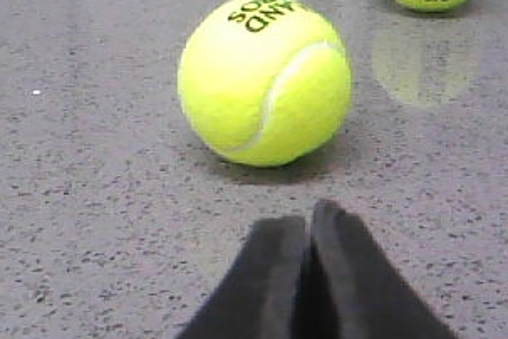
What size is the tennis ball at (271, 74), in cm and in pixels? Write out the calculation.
True size ~ 6.5 cm
Edges: (188, 117), (341, 40)
Size in the image = sqrt((341 - 188)**2 + (117 - 40)**2) = 171 px
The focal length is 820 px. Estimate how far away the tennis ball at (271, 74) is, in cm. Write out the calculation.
Depth = focal length * true size / size in the image = 820 * 6.5 / 171 = 31.2 cm
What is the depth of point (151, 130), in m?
0.361
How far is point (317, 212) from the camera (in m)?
0.120
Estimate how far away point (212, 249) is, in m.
0.277
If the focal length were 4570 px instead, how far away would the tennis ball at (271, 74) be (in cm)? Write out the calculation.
Depth = focal length * true size / size in the image = 4570 * 6.5 / 171 = 173.7 cm
